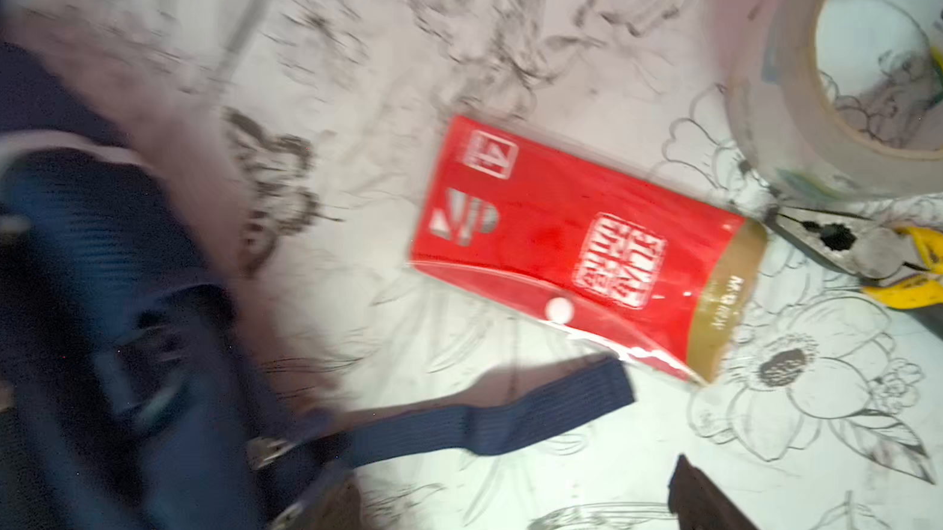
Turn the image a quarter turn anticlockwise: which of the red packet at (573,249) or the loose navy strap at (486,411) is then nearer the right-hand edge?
the loose navy strap
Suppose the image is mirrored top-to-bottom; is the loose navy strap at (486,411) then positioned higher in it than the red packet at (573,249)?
yes
